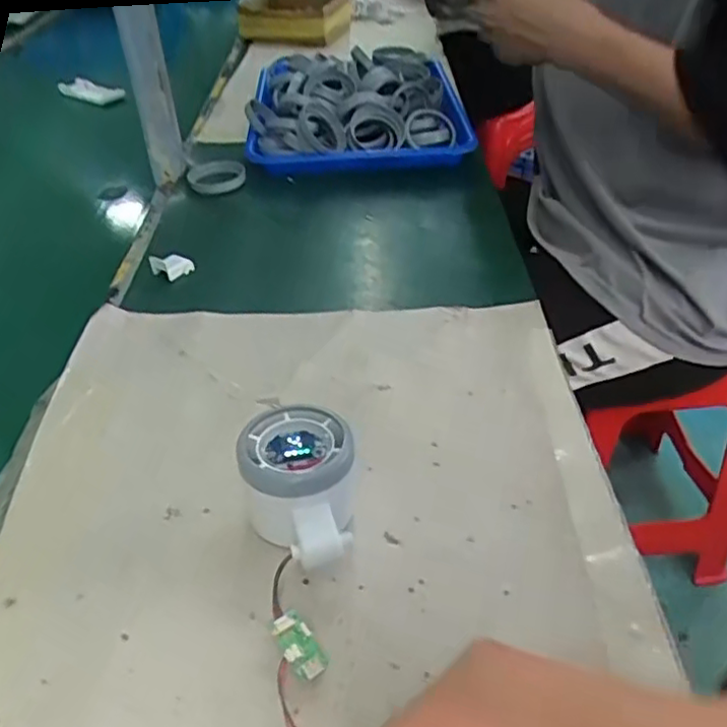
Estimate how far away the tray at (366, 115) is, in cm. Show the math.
Edges: (244, 112), (461, 102)
True size ≈ 26.6 cm
Size in the image = √((461 − 244)² + (112 − 102)²) = 217 px
Focal length ≈ 650 px
Distance from the camera = focal length × true size ÷ size in the image = 650 × 26.6 ÷ 217 = 79.7 cm
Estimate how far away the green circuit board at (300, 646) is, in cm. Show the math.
Edges: (278, 617), (317, 677)
True size ≈ 3.2 cm
Size in the image = √((317 − 278)² + (677 − 617)²) = 72 px
Distance from the camera = focal length × true size ÷ size in the image = 650 × 3.2 ÷ 72 = 28.9 cm
